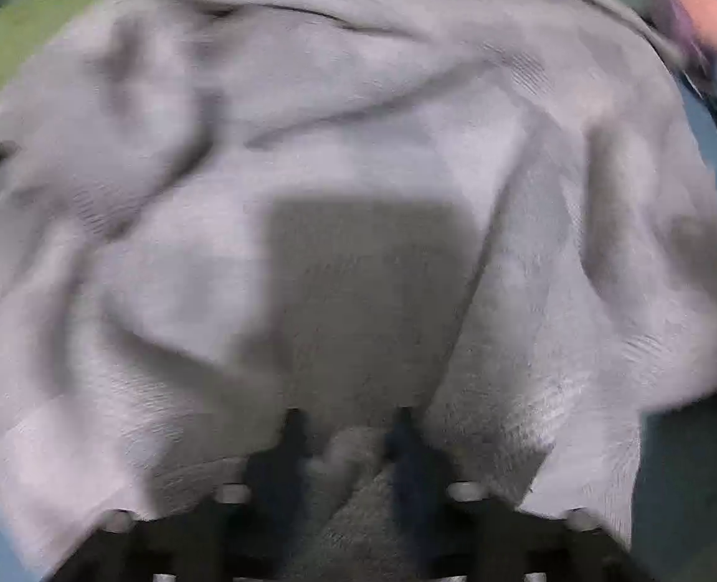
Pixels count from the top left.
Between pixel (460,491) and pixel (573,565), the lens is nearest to pixel (573,565).
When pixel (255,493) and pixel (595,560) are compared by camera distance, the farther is pixel (255,493).
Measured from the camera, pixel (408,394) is 12 cm away.
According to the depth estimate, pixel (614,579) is 4 cm from the camera.
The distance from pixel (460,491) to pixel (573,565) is 3 cm.
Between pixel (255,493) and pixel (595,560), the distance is 7 cm.
